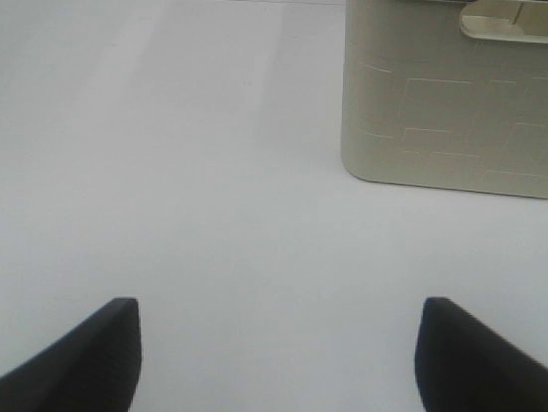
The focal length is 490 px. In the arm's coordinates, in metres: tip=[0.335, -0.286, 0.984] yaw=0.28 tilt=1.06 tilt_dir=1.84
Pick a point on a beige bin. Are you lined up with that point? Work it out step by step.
Beige bin: at (468, 102)
Spot straight below the gripper: below the picture
Gap right in the picture ≈ 0.156 m
Gap up in the picture ≈ 0.255 m
Picture right, in the arm's axes = (cos(yaw), sin(yaw)) = (cos(0.28), sin(0.28)) = (0.961, 0.276)
Picture up, in the arm's axes = (-sin(yaw), cos(yaw)) = (-0.276, 0.961)
Move = gap right * picture right + gap up * picture up = 0.156 * (0.961, 0.276) + 0.255 * (-0.276, 0.961) = (0.080, 0.288) m
Target = tip + move = (0.335, -0.286) + (0.080, 0.288) = (0.415, 0.002) m
Length of the move = sqrt(0.080^2 + 0.288^2) = 0.299 m
Lined up (within 0.02 m)? 0.299 >= 0.02, so no
